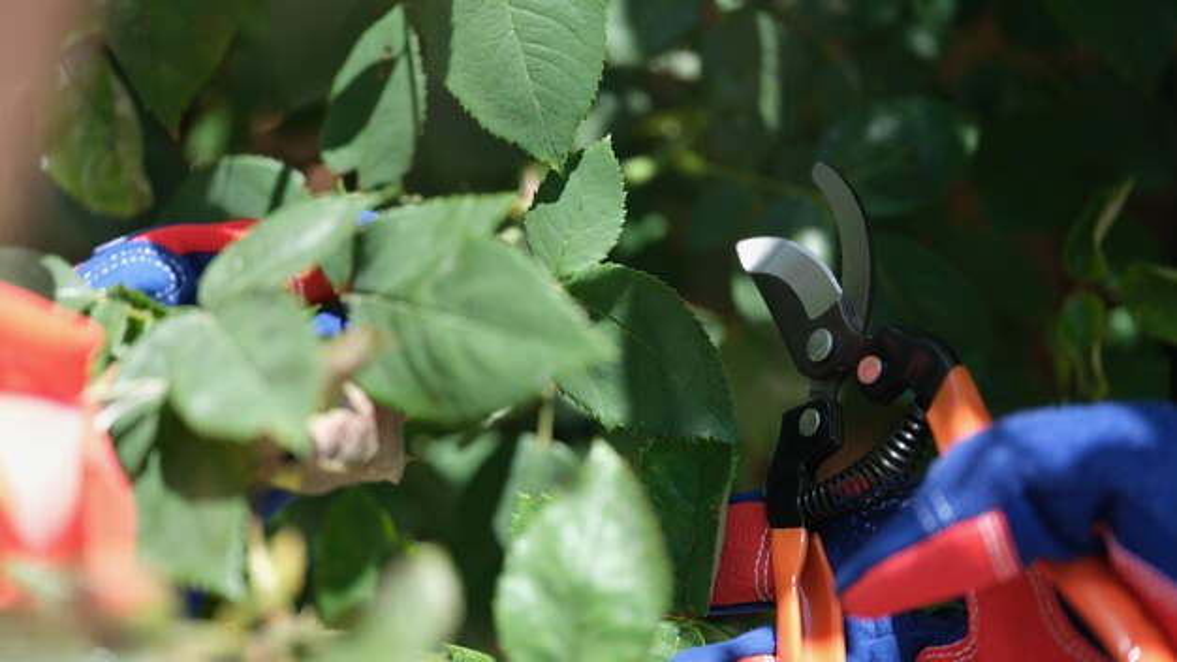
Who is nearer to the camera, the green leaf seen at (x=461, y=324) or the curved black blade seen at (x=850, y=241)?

the green leaf

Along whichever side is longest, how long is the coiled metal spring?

~4.4 centimeters

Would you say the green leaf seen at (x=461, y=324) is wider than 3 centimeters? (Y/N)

Y

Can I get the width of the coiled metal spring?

~1.4 centimeters

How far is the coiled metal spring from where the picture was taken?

~59.2 centimeters

